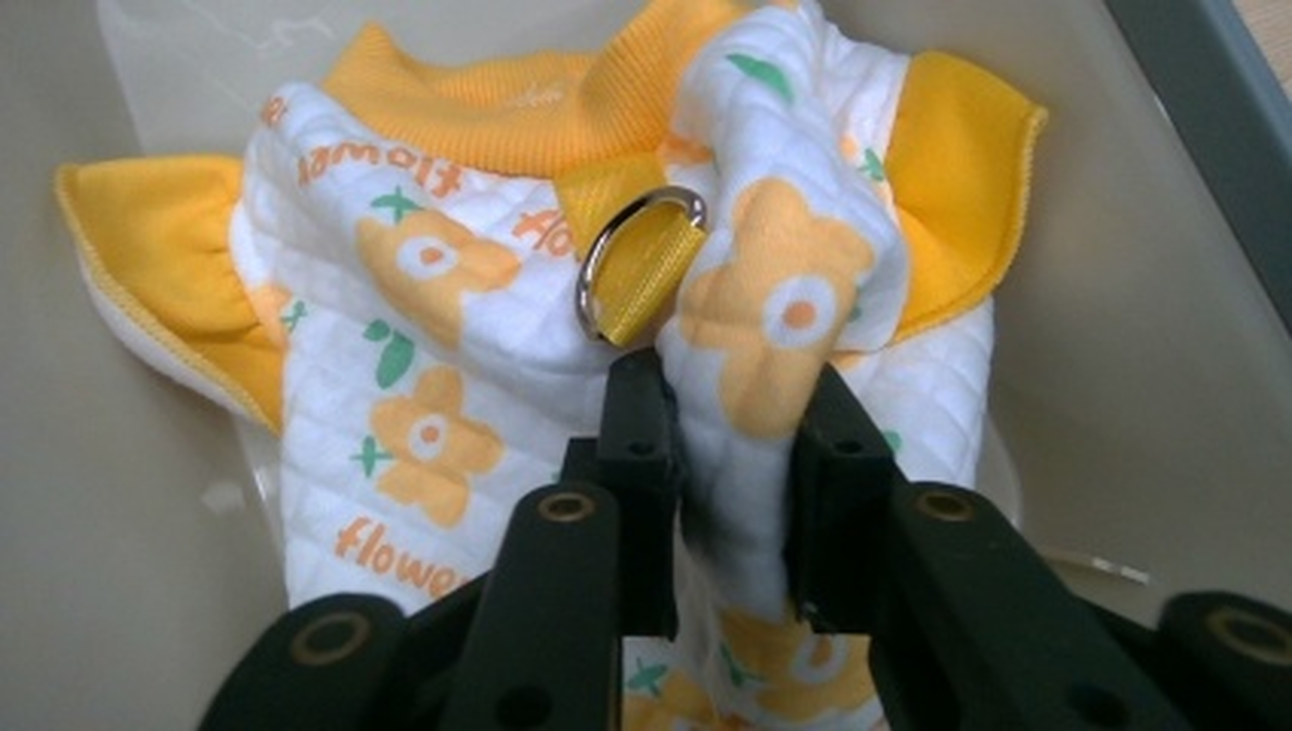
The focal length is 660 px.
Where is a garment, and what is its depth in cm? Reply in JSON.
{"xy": [370, 245], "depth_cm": 10.4}
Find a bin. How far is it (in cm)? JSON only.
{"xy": [1138, 461], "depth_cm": 12.6}
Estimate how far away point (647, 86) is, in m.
0.11
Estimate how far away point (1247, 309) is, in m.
0.10
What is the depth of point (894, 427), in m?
0.11
